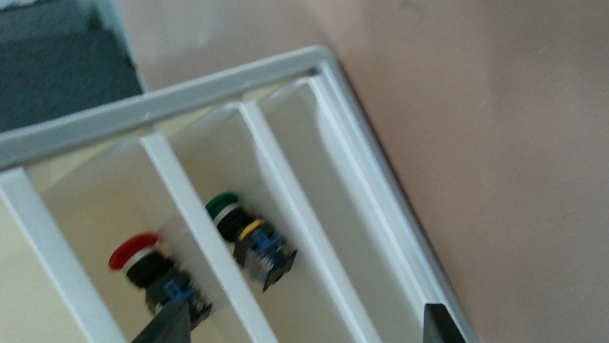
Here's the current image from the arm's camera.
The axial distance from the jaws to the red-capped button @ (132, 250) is 12.9 cm.
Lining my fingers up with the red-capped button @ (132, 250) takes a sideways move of 13.8 cm to the left.
